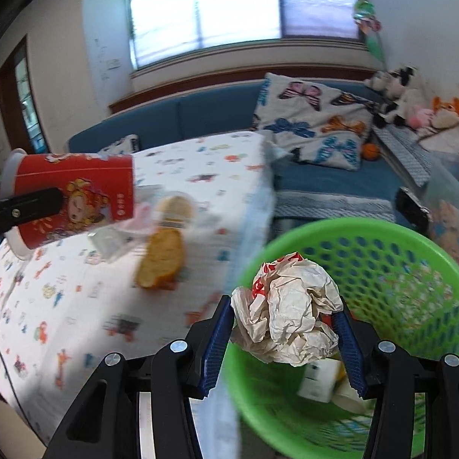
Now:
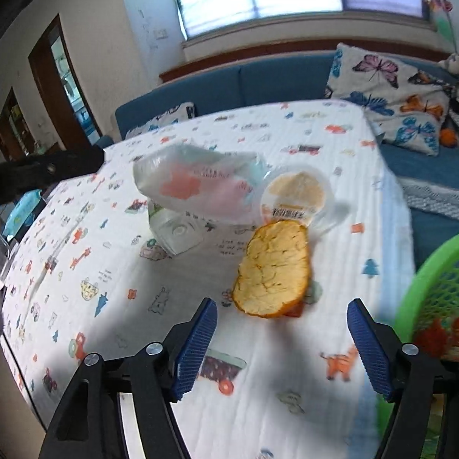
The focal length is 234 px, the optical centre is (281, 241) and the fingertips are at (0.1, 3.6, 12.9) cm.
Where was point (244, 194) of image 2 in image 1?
[148, 214]
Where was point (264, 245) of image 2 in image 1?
[156, 246]
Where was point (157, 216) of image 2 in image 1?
[96, 234]
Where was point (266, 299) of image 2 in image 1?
[154, 278]
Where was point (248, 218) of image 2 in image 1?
[148, 230]
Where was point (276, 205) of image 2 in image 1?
[163, 219]
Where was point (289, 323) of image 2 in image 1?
[166, 293]
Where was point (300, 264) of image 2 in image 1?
[177, 257]
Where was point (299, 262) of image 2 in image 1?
[176, 256]
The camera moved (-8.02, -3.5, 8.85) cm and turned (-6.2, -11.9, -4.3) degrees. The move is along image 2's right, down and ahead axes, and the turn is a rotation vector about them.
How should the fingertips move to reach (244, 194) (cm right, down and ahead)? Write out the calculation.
Match in image 1: (148, 214)
Lens distortion: too large to triangulate
Depth ~ 20.9 cm
Right of the camera ~ -3.4 cm
Down from the camera ~ -4.4 cm
Offset = (right, down, depth) - fingertips = (-3.4, -4.4, 20.9) - (0.1, 3.6, 12.9) = (-3.5, -8.0, 8.0) cm
Is that point where the fingertips would close? no
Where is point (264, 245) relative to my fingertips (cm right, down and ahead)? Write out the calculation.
Match in image 1: (156, 246)
Lens distortion: too large to triangulate
Depth ~ 18.5 cm
Right of the camera = (x - centre x) * depth / focal length = (264 - 281) * 18.5 / 234 = -1.3 cm
Down from the camera = (y - centre y) * depth / focal length = (245 - 241) * 18.5 / 234 = 0.3 cm
Offset = (right, down, depth) - fingertips = (-1.3, 0.3, 18.5) - (0.1, 3.6, 12.9) = (-1.4, -3.3, 5.6) cm
Is that point where the fingertips would close? no
